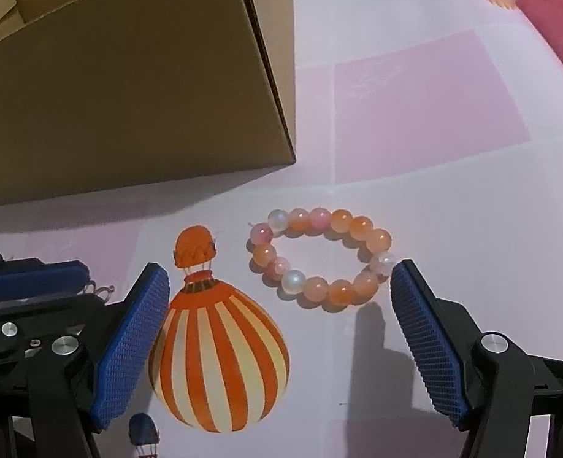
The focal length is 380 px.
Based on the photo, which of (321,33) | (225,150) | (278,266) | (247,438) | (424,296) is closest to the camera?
(424,296)

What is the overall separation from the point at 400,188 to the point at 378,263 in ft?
0.126

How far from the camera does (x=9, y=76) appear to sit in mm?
128

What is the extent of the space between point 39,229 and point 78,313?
0.311ft

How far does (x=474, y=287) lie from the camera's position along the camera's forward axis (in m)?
0.127

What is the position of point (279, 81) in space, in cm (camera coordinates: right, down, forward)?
(-0.1, -6.4, 15.5)

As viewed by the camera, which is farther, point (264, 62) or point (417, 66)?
point (417, 66)

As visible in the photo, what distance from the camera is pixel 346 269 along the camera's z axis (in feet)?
0.488

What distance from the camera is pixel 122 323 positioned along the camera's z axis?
87 millimetres

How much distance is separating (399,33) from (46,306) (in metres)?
0.255

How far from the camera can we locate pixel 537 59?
0.163 m

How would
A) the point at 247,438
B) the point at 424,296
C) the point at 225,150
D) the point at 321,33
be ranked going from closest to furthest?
the point at 424,296 → the point at 247,438 → the point at 225,150 → the point at 321,33

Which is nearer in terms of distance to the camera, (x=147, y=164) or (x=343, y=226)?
(x=343, y=226)

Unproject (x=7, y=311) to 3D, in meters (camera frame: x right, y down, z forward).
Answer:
(-0.112, 0.039, 0.124)

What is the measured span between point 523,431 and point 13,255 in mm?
263

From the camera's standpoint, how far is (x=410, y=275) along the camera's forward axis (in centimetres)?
10.7

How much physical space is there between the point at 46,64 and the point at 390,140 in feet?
0.537

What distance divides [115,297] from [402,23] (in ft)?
0.800

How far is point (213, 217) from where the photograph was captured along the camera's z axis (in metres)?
0.180

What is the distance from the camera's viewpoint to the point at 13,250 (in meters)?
0.202

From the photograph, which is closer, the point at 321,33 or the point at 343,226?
the point at 343,226

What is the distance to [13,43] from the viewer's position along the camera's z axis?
113 mm

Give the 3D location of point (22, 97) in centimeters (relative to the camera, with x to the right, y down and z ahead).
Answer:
(-12.3, -5.7, 14.0)
